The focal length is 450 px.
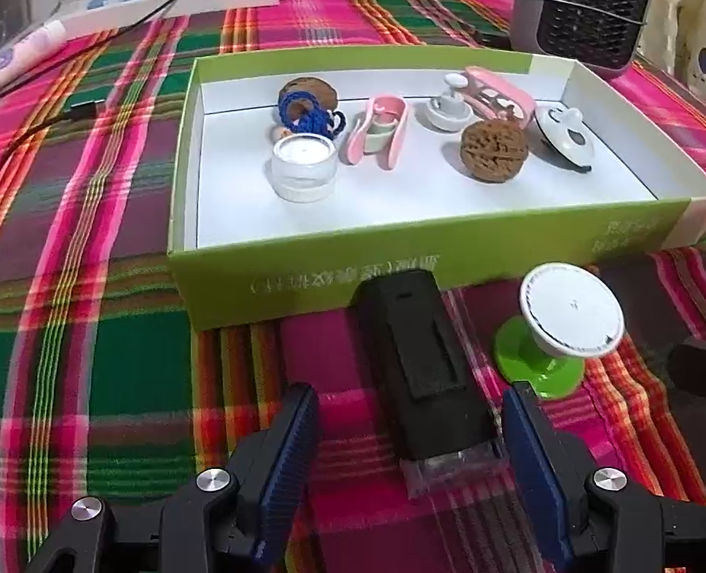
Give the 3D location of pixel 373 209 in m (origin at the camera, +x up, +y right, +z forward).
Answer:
(0.032, 0.008, 0.183)

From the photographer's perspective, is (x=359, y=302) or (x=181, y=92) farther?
(x=181, y=92)

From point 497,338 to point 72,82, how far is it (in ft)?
1.102

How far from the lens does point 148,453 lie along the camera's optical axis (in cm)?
11.7

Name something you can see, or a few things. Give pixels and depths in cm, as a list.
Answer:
- green-walled white box [337, 279]: 13.8 cm

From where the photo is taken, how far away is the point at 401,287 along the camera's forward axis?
0.138 m

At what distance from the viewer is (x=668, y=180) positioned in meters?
0.198

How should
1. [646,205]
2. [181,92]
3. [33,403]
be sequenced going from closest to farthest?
1. [33,403]
2. [646,205]
3. [181,92]

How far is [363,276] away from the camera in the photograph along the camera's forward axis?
0.140 m

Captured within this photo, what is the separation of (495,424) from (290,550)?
66 millimetres

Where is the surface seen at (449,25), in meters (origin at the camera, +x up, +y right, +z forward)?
(0.249, 0.085, 0.368)

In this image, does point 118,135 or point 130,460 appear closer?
point 130,460

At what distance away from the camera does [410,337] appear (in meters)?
0.126

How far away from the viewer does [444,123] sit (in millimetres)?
219

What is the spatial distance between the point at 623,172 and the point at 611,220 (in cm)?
10.3

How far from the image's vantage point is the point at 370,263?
136mm

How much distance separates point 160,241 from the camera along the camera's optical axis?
16.8cm

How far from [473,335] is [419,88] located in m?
0.164
